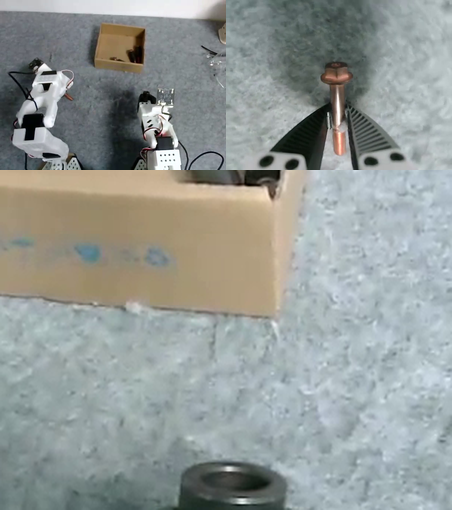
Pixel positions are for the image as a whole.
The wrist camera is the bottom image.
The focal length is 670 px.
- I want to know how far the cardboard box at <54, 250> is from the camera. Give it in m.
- 0.222 m or so.
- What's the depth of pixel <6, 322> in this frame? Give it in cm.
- Estimated at 23.9 cm.
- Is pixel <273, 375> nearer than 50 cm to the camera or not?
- Yes
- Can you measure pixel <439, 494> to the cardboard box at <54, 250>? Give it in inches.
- Around 5.5 in.
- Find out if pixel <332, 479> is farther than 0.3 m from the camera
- No
